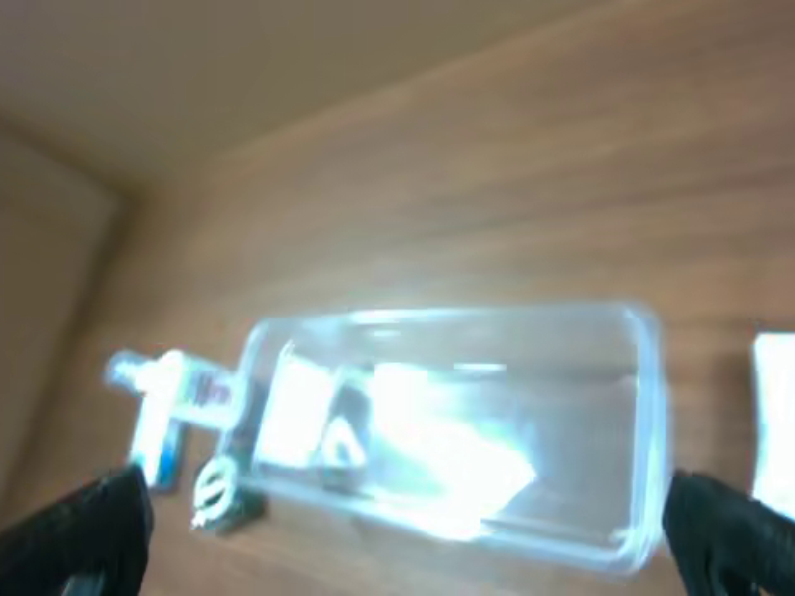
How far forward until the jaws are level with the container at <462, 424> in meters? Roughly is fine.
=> About 0.27 meters along the axis.
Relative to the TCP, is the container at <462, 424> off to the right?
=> Yep
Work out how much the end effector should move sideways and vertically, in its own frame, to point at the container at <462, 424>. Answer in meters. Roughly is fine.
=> Shift 0.03 meters right and 0.19 meters down.
